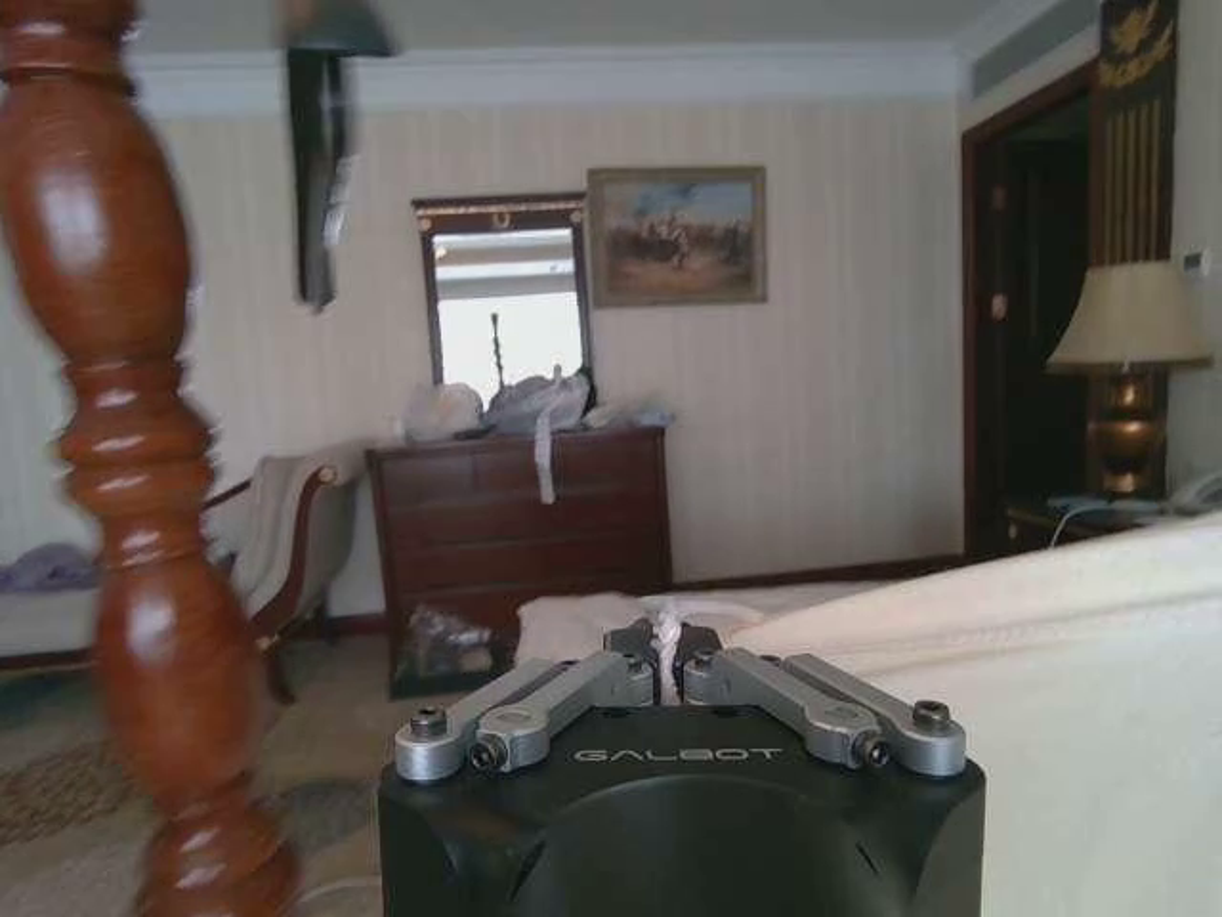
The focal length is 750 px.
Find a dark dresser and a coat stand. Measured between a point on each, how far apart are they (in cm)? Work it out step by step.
Dark dresser: pixel (518, 526), depth ≈ 301.5 cm
Coat stand: pixel (134, 461), depth ≈ 37.3 cm
Offset in the image plane ≈ 27.6 cm
Depth offset = 301.5 - 37.3 = 264.2 cm
Distance = sqrt(offset in the image plane^2 + depth offset^2) = sqrt(27.6^2 + 264.2^2) = 265.6 cm
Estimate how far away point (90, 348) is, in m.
0.361
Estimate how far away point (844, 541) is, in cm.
372.6
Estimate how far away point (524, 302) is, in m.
3.369
